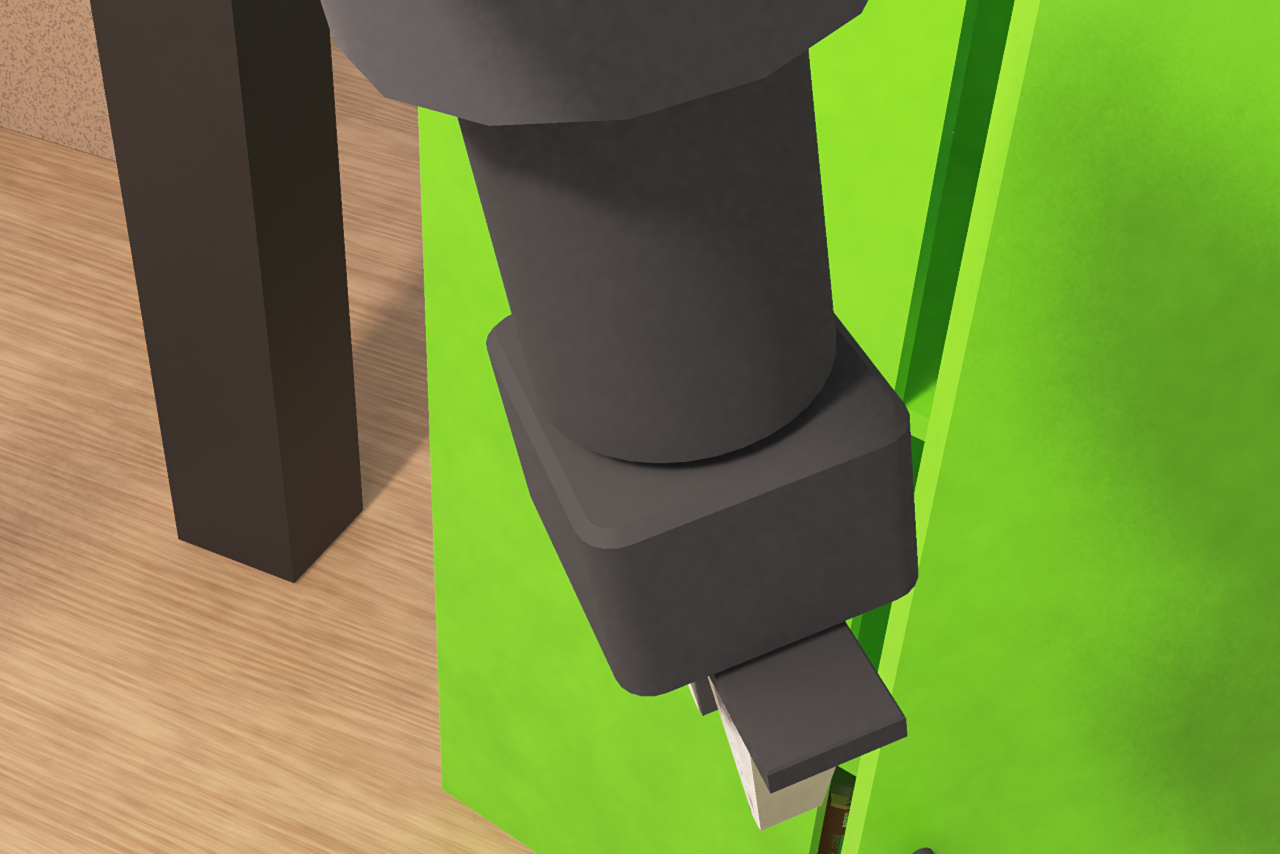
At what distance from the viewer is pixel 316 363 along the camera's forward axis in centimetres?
150.5

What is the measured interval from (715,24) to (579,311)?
5.5cm

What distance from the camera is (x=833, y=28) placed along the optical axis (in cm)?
19.0

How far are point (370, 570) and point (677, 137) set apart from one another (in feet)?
4.78

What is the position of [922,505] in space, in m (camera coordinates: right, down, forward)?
(0.096, 0.027, 0.550)

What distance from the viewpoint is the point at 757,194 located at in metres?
0.21

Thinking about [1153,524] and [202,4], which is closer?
[1153,524]

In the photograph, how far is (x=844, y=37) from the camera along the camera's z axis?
31.13 inches

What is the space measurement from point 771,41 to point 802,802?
0.18 metres

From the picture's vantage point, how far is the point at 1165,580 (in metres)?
0.59

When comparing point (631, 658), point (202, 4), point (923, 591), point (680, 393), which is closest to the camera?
point (680, 393)

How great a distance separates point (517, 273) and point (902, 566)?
83 mm

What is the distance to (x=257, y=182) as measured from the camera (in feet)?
4.36

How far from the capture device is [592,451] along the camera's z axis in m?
0.25

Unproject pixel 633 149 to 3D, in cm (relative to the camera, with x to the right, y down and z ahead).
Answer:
(-0.1, -3.5, 20.2)

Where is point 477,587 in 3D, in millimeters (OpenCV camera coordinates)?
(-123, 121, 1219)

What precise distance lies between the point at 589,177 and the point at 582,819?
3.717ft

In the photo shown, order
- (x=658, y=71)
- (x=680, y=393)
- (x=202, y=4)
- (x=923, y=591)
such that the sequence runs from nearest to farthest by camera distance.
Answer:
(x=658, y=71) < (x=680, y=393) < (x=923, y=591) < (x=202, y=4)

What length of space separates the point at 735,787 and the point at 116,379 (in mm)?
1021

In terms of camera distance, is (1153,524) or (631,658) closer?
(631,658)

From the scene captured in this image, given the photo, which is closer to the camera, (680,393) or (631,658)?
(680,393)

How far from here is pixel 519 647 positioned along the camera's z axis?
4.012 feet

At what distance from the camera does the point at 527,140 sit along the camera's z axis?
205mm
